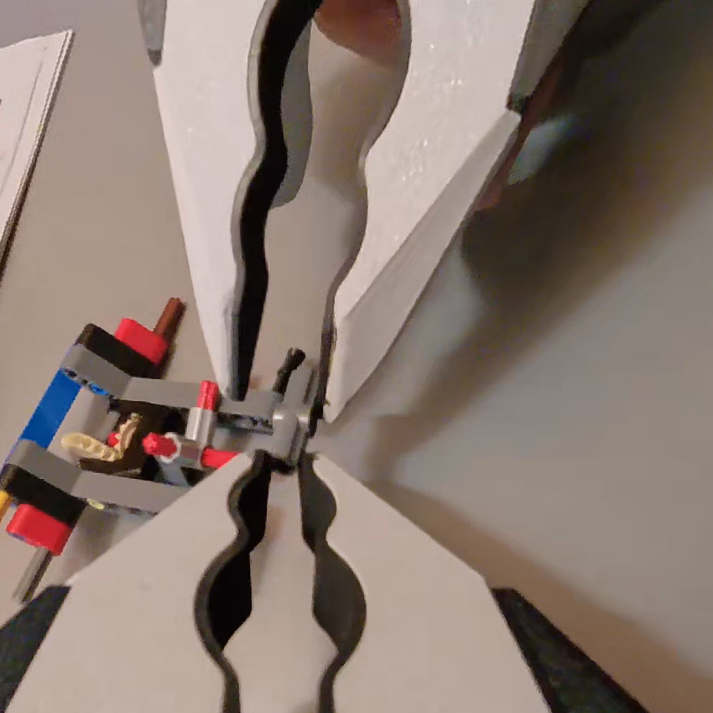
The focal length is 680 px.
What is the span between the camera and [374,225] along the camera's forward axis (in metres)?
0.14

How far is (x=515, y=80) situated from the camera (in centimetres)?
13.2

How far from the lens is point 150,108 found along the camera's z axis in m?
0.27

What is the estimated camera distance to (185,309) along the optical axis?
217 millimetres

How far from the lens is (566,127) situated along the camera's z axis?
0.714 feet

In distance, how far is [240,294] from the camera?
5.59 inches

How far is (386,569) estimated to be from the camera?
97 millimetres

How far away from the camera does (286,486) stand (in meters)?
0.18

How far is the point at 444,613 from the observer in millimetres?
88
